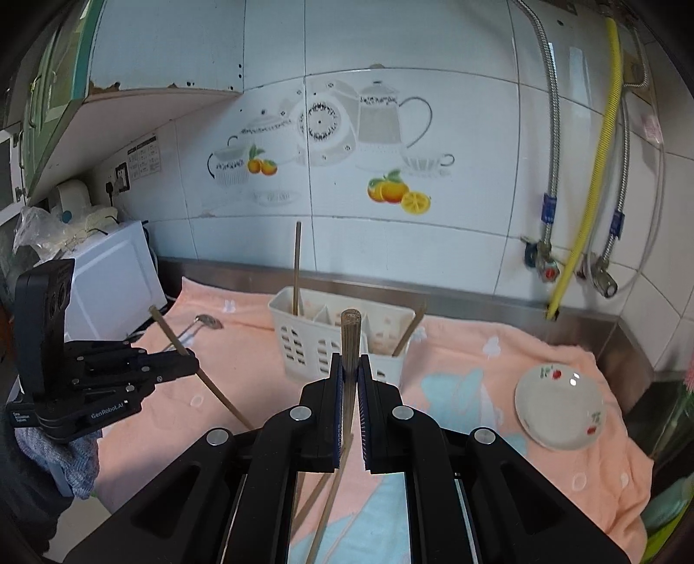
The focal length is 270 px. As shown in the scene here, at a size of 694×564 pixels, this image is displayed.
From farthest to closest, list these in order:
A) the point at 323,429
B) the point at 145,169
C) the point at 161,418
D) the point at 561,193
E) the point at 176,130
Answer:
the point at 145,169 > the point at 176,130 > the point at 161,418 > the point at 561,193 > the point at 323,429

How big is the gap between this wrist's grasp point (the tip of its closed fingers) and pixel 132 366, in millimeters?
173

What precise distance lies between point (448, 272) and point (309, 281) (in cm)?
24.9

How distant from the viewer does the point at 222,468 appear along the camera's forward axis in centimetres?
4.9

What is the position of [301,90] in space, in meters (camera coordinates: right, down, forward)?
(-0.072, -0.327, 0.331)

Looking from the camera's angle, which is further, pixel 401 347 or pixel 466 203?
pixel 466 203

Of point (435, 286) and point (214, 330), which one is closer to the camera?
point (435, 286)

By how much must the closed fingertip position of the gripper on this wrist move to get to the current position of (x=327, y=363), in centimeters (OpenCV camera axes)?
(-2.7, 5.8, 23.2)

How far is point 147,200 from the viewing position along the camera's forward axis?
54.6 cm

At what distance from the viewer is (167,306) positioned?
0.608 metres

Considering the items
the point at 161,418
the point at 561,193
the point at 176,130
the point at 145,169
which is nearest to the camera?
the point at 561,193

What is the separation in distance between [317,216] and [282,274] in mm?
135

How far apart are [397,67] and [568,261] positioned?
16.01 inches

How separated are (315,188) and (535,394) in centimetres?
50.7

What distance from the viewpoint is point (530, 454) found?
262mm

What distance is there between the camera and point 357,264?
47.3 centimetres

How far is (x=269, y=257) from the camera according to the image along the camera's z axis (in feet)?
1.713

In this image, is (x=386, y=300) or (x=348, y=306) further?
(x=386, y=300)

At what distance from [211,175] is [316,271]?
0.991 ft

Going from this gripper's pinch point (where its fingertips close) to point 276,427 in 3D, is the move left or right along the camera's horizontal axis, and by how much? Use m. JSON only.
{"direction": "left", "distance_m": 0.021}

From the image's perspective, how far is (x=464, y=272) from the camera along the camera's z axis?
416mm

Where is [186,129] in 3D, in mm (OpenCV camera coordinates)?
(-339, -354, 411)

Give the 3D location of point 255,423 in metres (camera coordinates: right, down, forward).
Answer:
(-0.134, 0.189, 0.346)

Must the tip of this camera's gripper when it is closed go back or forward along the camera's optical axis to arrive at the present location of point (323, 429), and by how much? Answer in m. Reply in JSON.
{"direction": "back", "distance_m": 0.059}

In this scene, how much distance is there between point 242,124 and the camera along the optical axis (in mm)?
384

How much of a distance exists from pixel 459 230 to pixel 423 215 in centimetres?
6.2

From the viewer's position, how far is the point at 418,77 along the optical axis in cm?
27.7
